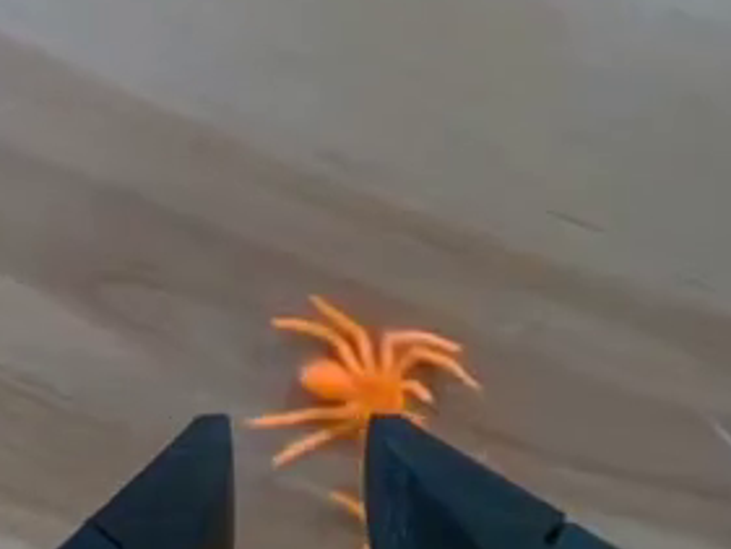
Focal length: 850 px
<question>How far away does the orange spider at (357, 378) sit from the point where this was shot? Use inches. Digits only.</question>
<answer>5.6</answer>
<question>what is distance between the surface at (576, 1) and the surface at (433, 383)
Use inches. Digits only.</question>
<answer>2.4</answer>
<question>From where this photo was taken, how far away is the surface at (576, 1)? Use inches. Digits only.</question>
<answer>5.1</answer>
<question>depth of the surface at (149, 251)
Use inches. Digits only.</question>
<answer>5.4</answer>
